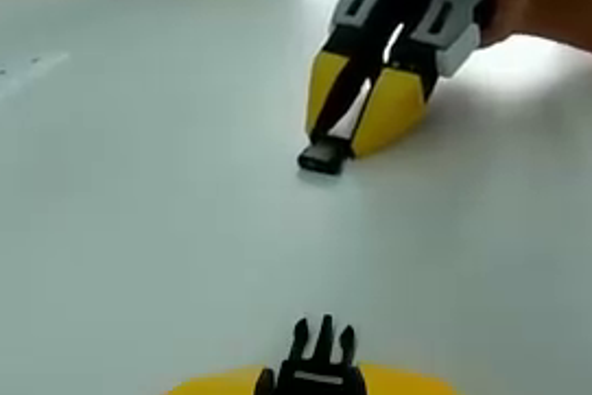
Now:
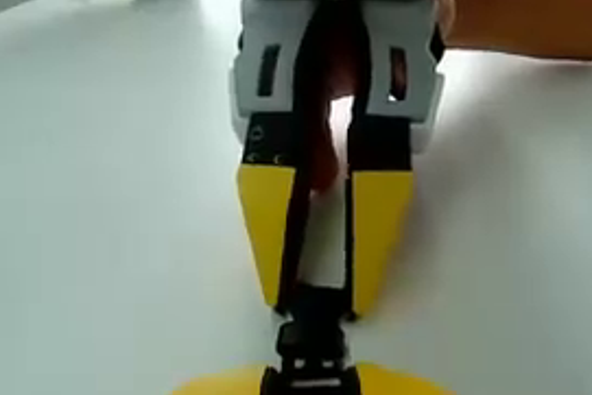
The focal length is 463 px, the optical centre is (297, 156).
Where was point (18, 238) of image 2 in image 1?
[116, 146]
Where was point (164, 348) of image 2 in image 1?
[232, 236]
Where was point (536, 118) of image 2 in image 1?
[590, 112]
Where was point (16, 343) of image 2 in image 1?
[104, 222]
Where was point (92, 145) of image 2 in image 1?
[189, 82]
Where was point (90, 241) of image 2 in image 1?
[181, 153]
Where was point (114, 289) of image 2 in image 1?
[197, 190]
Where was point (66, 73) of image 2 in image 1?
[168, 21]
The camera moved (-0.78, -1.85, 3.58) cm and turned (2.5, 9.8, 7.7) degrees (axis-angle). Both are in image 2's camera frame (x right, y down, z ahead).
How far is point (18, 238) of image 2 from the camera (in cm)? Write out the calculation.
In image 1: (116, 146)
Lens distortion: too large to triangulate
Depth by eye ≈ 19.4 cm
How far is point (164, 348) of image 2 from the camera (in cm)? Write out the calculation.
In image 1: (232, 236)
Lens distortion: too large to triangulate
Depth by eye ≈ 14.3 cm
